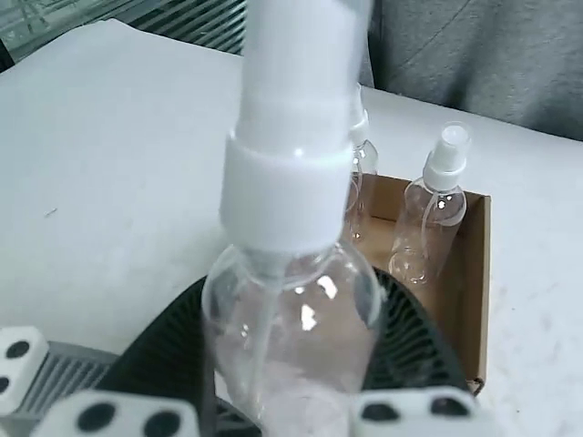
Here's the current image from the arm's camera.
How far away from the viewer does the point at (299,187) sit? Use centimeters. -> 7.8
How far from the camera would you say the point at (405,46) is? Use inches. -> 18.4
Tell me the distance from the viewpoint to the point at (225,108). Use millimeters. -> 549
